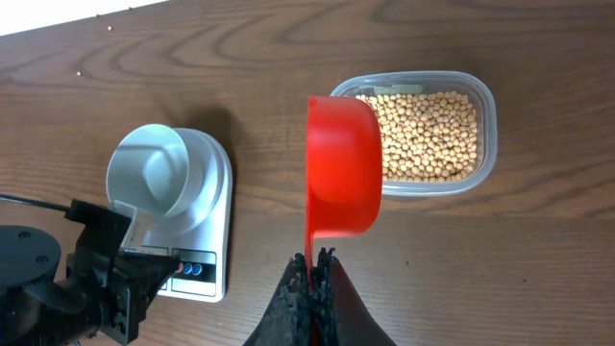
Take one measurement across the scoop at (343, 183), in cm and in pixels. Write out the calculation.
True size ≈ 5.0 cm
Opposite edges: (343, 237), (344, 97)
Apparent size = √((344 - 343)² + (237 - 97)²) = 140 px
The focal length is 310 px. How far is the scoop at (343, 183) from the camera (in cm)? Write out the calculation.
Distance from the camera = focal length · true size / apparent size = 310 · 5.0 / 140 = 11.1 cm
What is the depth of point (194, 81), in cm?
47.4
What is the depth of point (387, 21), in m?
0.401
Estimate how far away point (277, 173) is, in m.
0.405
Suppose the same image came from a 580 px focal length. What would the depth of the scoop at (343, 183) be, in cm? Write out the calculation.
Distance from the camera = focal length · true size / apparent size = 580 · 5.0 / 140 = 20.7 cm
